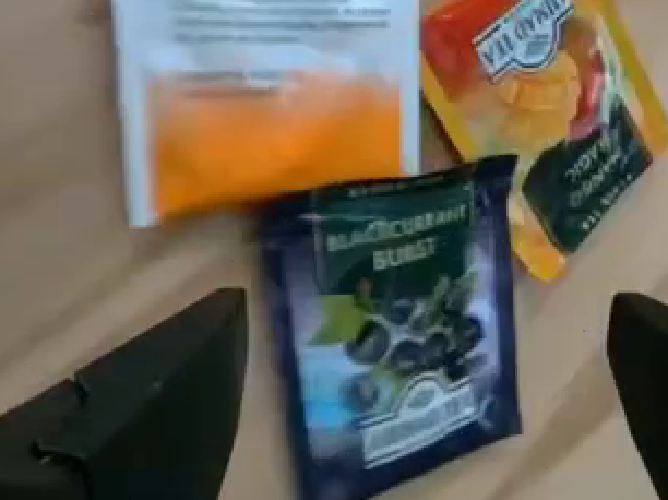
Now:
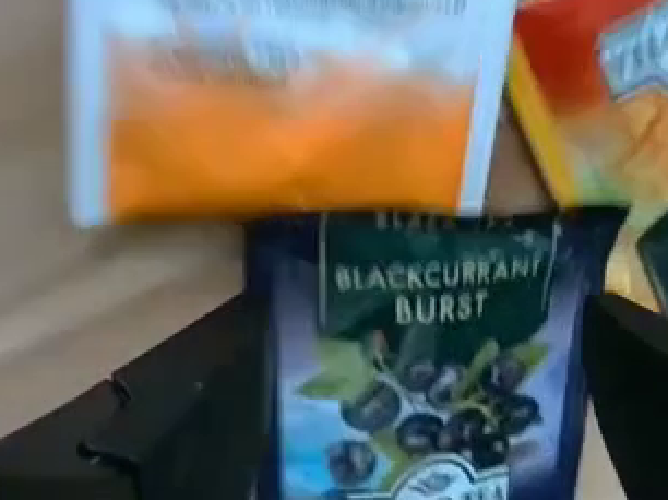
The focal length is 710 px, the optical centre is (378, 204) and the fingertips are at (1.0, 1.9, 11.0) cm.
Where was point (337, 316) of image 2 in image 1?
[331, 273]
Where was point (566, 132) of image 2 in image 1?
[462, 108]
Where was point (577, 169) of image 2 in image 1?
[474, 134]
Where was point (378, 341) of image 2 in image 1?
[366, 287]
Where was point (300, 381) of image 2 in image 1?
[311, 333]
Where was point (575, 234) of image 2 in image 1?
[484, 183]
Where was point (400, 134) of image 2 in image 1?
[355, 124]
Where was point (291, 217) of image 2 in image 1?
[290, 199]
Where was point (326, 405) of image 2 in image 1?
[333, 349]
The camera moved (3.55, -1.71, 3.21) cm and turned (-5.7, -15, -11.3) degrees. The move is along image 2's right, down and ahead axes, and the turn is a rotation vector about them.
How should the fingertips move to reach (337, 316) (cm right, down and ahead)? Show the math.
Match in image 1: (331, 273)
Lens distortion: small
Corrected for the turn = (331, 273) rotated by (5.7, 15, 11.3) degrees = (512, 211)
Parallax in x = 512 − 337 = 175 px
Pixels from centre = 512 − 378 = 134 px
Depth = (focal length × move right − pixels from centre × move ahead) / parallax = (710 × 3.55 − 134 × 3.21) / 175 = (2520.5 − 430.14) / 175 = 2090.36 / 175 = 11.9 cm
Right of the camera = (x − centre x) × depth / focal length = (337 − 378) × 11.9 / 710 = -0.7 cm
Down from the camera = (y − centre y) × depth / focal length = (316 − 204) × 11.9 / 710 = 1.9 cm
Offset = (right, down, depth) − fingertips = (-0.7, 1.9, 11.9) − (1.0, 1.9, 11.0) = (-1.7, 0.0, 0.9) cm
Would closing now pinch that exact spot? maybe
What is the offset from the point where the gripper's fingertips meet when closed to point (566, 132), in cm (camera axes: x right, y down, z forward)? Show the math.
Match in image 1: (462, 108)
Lens distortion: small
Corrected for the turn = (462, 108) rotated by (5.7, 15, 11.3) degrees = (690, 65)
Parallax in x = 690 − 566 = 124 px
Pixels from centre = 690 − 378 = 312 px
Depth = (focal length × move right − pixels from centre × move ahead) / parallax = (710 × 3.55 − 312 × 3.21) / 124 = (2520.5 − 1001.52) / 124 = 1518.98 / 124 = 12.2 cm
Right of the camera = (x − centre x) × depth / focal length = (566 − 378) × 12.2 / 710 = 3.2 cm
Down from the camera = (y − centre y) × depth / focal length = (132 − 204) × 12.2 / 710 = -1.2 cm
Offset = (right, down, depth) − fingertips = (3.2, -1.2, 12.2) − (1.0, 1.9, 11.0) = (2.2, -3.1, 1.2) cm
Would closing now pinch that exact spot? no
